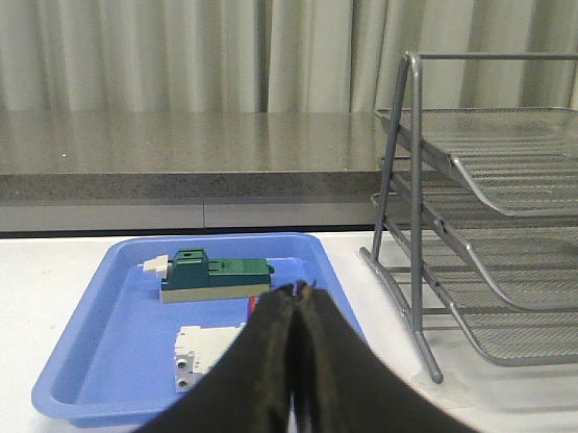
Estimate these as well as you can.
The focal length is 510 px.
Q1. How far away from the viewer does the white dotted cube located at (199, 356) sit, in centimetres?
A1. It's 40.8 cm away.

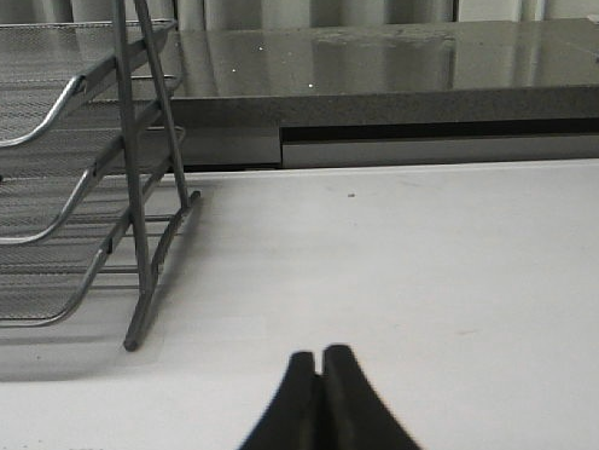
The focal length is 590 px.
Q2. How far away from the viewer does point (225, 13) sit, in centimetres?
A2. It's 120.3 cm away.

